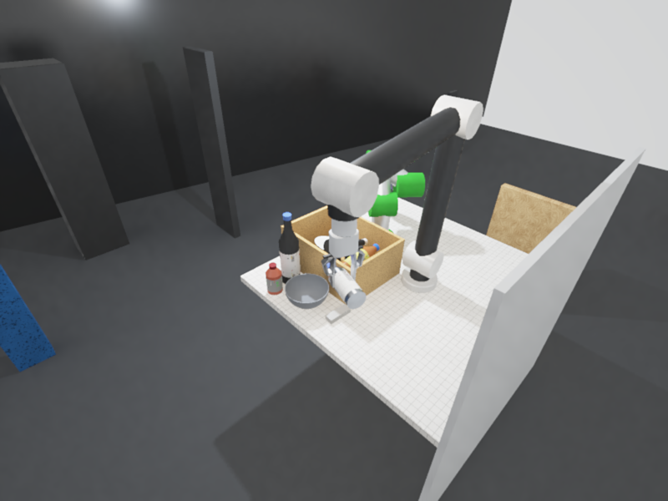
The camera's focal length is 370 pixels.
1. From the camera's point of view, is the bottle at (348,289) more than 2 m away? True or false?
false
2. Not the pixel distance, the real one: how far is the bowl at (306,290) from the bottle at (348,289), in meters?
0.49
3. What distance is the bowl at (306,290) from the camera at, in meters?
1.44
